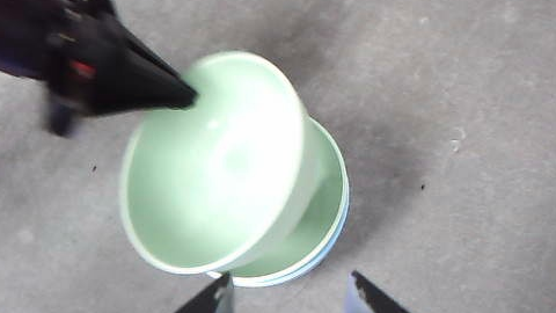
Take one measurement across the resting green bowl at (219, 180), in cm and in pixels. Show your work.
True span ~ 13.0 cm
Edges: (142, 256), (294, 90)
Apparent span = sqrt((294 - 142)**2 + (256 - 90)**2) = 225 px
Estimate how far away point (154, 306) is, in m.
0.43
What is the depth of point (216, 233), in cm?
33.5
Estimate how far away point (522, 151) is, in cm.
42.0
